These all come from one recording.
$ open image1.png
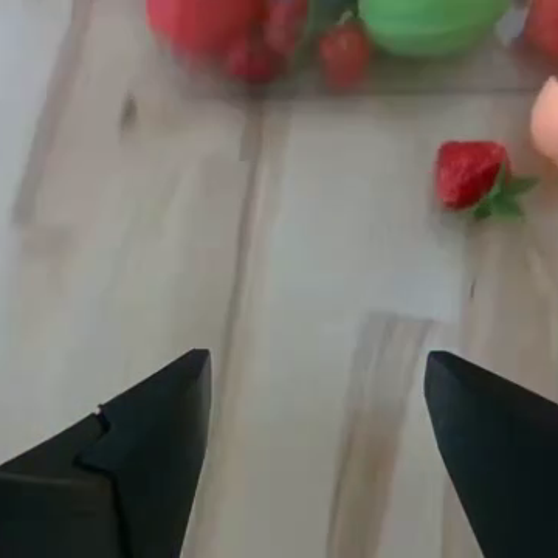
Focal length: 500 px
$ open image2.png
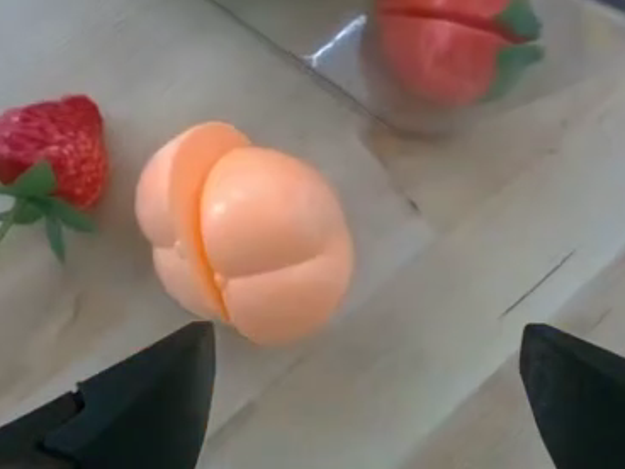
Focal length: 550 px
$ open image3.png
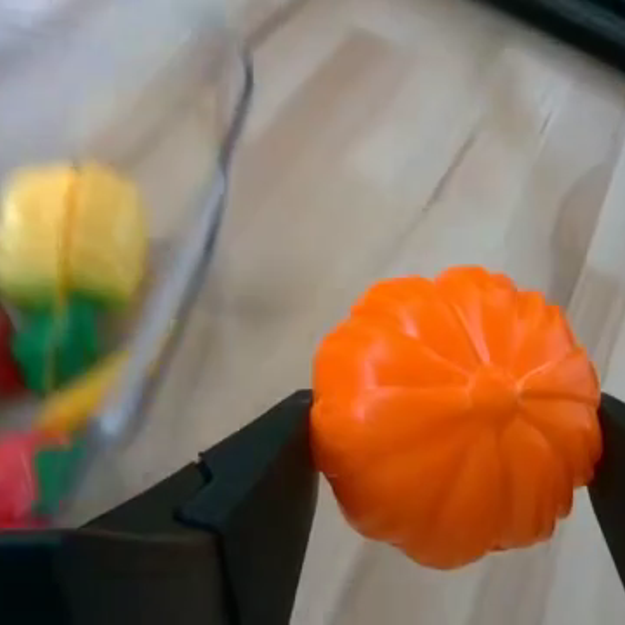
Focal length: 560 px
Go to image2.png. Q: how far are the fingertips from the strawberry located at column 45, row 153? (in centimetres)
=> Approximately 10 cm.
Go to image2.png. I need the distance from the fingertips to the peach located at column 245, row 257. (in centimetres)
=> Approximately 4 cm.
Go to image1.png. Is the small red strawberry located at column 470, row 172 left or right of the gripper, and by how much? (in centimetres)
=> Right 7 cm.
